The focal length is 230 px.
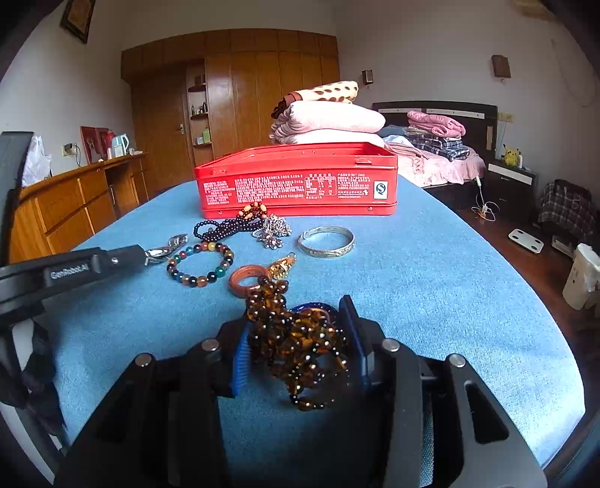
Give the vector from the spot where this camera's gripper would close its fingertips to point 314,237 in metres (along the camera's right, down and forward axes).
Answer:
(0.012, -0.045, 0.083)

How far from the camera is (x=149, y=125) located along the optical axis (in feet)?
9.324

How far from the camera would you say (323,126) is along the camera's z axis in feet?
3.797

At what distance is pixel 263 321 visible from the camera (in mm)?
100

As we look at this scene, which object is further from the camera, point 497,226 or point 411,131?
point 411,131

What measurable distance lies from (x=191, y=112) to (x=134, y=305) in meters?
3.795

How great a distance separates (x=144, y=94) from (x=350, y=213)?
4287mm

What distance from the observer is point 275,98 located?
306.7 centimetres

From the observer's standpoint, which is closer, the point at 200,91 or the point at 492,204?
the point at 492,204

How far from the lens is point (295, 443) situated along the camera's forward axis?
63 millimetres

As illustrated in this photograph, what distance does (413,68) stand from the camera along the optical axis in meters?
1.988

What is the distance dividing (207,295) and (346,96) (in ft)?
4.745

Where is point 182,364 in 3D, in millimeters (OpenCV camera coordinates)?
(-40, 39, 62)

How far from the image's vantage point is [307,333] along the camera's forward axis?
0.092 m

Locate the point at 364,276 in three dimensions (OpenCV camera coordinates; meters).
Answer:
(0.044, 0.021, 0.153)

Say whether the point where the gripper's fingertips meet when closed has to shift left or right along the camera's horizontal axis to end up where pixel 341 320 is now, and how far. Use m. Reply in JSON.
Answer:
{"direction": "right", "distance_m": 0.018}

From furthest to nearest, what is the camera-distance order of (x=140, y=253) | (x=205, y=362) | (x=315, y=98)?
(x=315, y=98)
(x=140, y=253)
(x=205, y=362)

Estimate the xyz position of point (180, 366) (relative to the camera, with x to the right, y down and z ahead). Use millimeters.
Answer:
(-40, 40, 61)

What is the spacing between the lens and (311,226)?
0.232m

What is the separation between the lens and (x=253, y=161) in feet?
0.783

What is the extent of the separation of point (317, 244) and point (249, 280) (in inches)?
2.73

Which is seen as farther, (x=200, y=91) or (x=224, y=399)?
(x=200, y=91)

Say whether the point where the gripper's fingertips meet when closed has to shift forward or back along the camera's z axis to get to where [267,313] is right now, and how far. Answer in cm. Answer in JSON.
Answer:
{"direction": "back", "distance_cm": 2.6}

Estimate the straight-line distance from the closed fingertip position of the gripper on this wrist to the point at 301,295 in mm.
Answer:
14

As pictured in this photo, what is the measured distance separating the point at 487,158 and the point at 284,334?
2.560m

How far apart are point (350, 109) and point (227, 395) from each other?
145.1 cm

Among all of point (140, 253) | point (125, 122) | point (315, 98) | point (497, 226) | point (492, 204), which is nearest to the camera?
point (140, 253)
